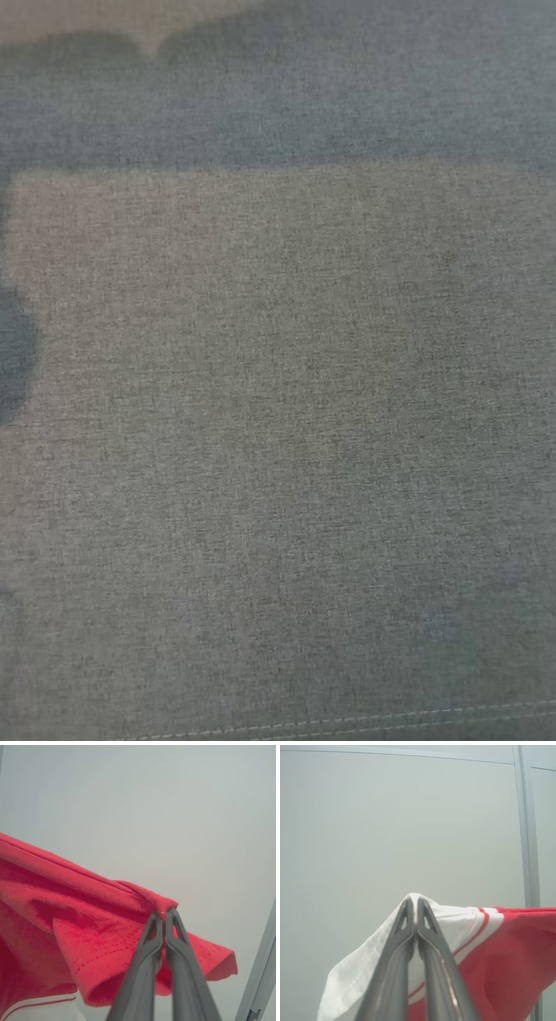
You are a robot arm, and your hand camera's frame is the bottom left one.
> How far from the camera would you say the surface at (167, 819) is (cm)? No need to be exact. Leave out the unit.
38
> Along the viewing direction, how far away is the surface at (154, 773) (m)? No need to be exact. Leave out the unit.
0.40
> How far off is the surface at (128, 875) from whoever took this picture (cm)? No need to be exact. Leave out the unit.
41
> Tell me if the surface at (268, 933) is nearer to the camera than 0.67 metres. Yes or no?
yes
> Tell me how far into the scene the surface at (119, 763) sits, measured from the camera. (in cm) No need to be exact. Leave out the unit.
43
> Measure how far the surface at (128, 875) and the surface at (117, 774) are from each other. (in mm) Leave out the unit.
207
